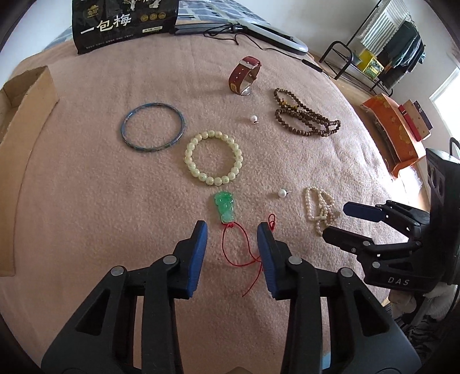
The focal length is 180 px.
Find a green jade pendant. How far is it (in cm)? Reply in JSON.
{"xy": [224, 199], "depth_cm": 15.9}
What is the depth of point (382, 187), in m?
0.262
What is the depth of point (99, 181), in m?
0.131
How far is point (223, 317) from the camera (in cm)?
11.7
